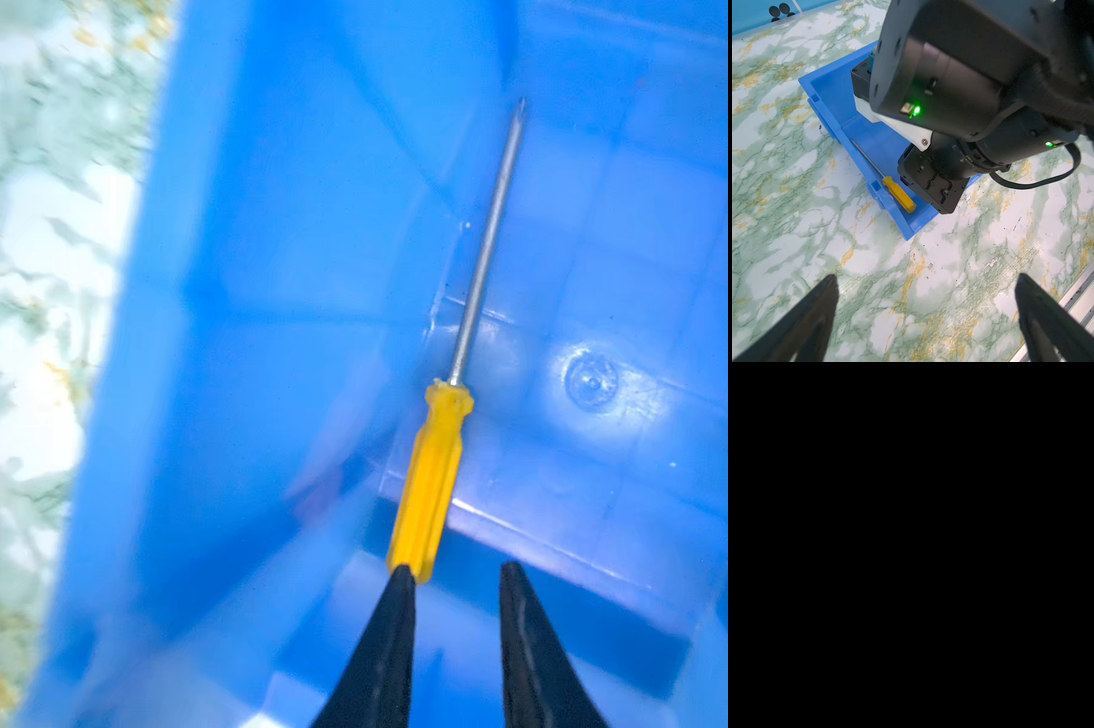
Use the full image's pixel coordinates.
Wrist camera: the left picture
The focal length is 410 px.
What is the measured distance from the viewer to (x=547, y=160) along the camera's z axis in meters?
0.13

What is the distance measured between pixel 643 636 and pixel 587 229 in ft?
0.46

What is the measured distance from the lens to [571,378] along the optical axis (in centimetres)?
13.7

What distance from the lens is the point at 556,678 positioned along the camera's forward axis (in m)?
0.06

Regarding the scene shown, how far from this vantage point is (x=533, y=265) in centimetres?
13.8

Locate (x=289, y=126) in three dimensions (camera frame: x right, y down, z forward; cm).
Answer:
(-1.0, -3.2, 6.1)

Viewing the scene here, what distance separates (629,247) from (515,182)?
0.148 feet

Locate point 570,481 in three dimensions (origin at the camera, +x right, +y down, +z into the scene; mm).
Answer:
(77, 41, 141)

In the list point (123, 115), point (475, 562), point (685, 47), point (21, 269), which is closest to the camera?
point (685, 47)

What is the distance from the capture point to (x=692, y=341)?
0.392 ft

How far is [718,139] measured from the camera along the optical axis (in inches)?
4.37

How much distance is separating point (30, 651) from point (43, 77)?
26.5 centimetres

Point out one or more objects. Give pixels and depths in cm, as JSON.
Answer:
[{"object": "bin", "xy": [231, 251], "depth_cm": 6.1}, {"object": "screwdriver", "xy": [430, 480], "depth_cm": 14.3}]

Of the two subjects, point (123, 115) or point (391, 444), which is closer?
point (391, 444)

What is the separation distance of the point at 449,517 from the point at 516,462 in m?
0.03

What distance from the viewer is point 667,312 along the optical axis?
4.80 inches

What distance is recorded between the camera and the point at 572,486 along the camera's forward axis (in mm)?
141

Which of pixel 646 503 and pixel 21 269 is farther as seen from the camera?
pixel 21 269
